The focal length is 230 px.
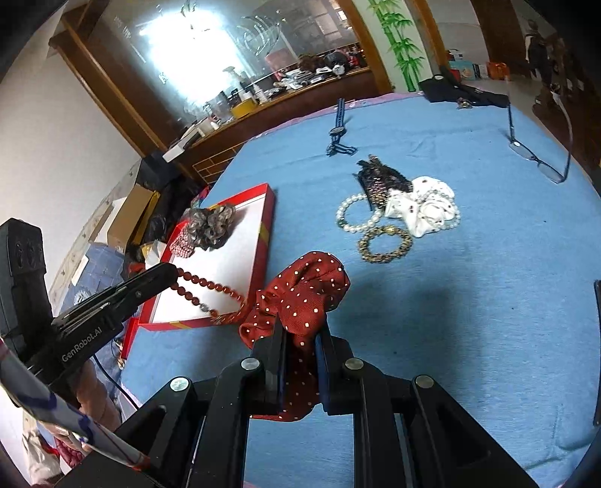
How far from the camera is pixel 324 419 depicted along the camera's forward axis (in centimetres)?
17.6

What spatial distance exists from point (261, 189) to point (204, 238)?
0.479ft

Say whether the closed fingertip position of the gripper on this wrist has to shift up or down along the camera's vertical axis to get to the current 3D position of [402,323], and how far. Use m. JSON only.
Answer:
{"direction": "down", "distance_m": 0.025}

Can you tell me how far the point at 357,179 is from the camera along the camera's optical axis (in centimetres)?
35.5

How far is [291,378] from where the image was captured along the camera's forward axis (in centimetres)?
9.7

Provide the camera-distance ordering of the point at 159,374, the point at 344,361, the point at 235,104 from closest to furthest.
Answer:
the point at 344,361
the point at 159,374
the point at 235,104

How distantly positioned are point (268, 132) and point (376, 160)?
1.919 ft

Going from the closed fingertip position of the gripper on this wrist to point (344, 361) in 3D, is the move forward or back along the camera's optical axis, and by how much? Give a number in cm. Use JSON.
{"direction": "back", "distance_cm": 4.9}

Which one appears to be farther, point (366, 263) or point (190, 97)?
point (190, 97)

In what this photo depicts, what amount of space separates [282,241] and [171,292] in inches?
9.63

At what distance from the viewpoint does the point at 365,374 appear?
71 mm

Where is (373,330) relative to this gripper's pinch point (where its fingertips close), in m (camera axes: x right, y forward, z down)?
(0.074, 0.080, 0.034)

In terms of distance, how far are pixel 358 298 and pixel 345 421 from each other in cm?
12.8

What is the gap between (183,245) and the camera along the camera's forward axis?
43.4 cm

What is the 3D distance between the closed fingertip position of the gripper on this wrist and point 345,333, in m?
0.11

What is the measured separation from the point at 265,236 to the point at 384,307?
0.21 metres

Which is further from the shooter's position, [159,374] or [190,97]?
[190,97]

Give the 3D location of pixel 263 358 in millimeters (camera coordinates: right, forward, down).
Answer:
(-13, 85, 40)

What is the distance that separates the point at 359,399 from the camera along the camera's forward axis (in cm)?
6.3

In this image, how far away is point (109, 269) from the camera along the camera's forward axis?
3.362 ft

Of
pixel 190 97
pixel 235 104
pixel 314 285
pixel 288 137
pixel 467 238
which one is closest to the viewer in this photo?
pixel 314 285

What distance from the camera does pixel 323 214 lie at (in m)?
0.34

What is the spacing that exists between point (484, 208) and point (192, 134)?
129.6cm

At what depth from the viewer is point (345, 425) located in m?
0.16

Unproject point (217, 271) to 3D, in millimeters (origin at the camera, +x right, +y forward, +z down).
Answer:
(-131, 367, 20)

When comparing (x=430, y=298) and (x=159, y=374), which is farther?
(x=159, y=374)

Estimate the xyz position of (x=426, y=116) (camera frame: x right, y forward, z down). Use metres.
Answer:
(0.300, 0.393, -0.330)
